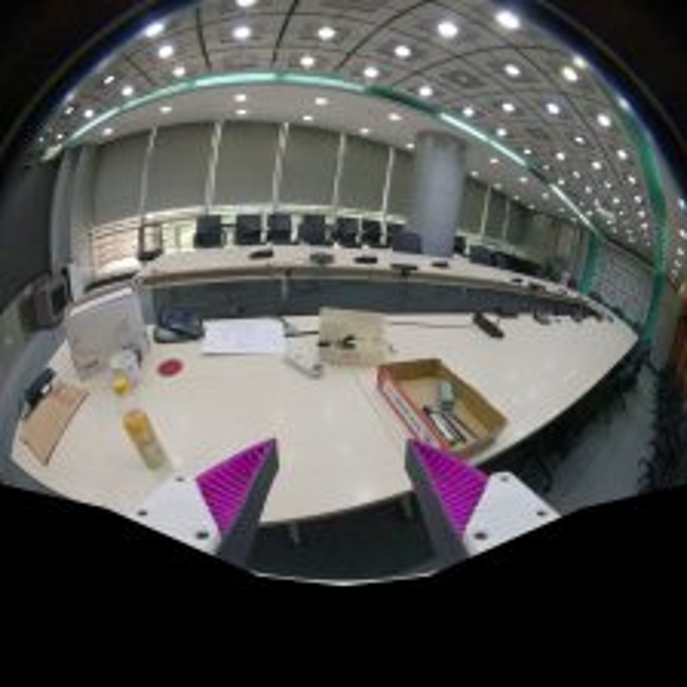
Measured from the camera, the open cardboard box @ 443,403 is 72.0 cm away.
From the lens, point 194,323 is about 91.1 cm away.
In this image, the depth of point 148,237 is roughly 382.2 cm.
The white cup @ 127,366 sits 57.1 cm from the camera.
